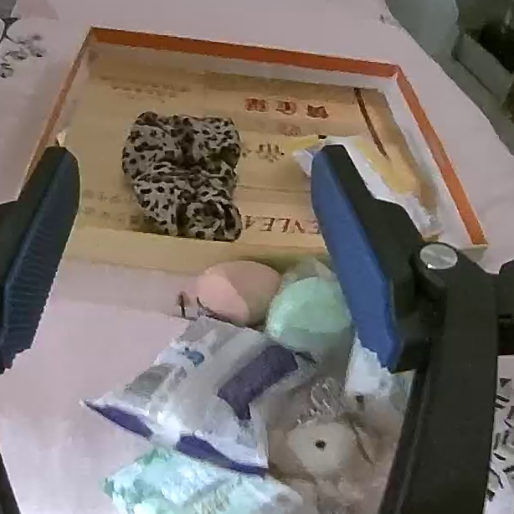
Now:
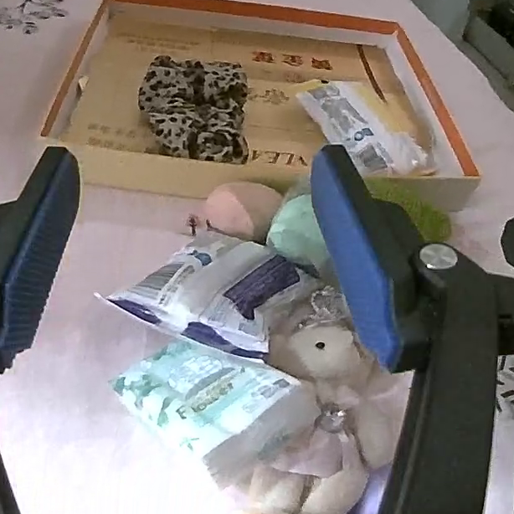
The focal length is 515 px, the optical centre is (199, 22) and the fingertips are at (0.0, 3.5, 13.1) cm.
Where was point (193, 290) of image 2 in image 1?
[186, 398]
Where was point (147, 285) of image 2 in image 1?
[136, 390]
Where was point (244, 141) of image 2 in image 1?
[236, 212]
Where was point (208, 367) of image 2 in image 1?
[203, 476]
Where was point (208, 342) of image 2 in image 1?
[203, 457]
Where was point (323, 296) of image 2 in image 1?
[323, 389]
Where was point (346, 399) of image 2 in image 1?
[346, 495]
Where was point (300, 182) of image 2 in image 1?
[297, 261]
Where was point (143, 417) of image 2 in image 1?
out of view
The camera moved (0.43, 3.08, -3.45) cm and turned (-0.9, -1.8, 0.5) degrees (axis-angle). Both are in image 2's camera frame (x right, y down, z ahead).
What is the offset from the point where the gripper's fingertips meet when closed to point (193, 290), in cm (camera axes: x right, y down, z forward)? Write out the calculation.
In image 1: (186, 398)
Lens distortion: too large to triangulate
Estimated depth ≈ 20.4 cm
Right of the camera ≈ -0.2 cm
Down from the camera ≈ 11.7 cm
Offset = (right, down, depth) - fingertips = (-0.2, 11.7, 20.4) - (0.0, 3.5, 13.1) = (-0.2, 8.2, 7.3) cm
Would the fingertips close on that exact spot? no
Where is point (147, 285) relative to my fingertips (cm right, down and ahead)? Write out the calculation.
In image 1: (136, 390)
Lens distortion: too large to triangulate
Estimated depth ≈ 20.7 cm
Right of the camera ≈ -2.3 cm
Down from the camera ≈ 11.7 cm
Offset = (right, down, depth) - fingertips = (-2.3, 11.7, 20.7) - (0.0, 3.5, 13.1) = (-2.3, 8.2, 7.6) cm
Would the fingertips close on that exact spot? no
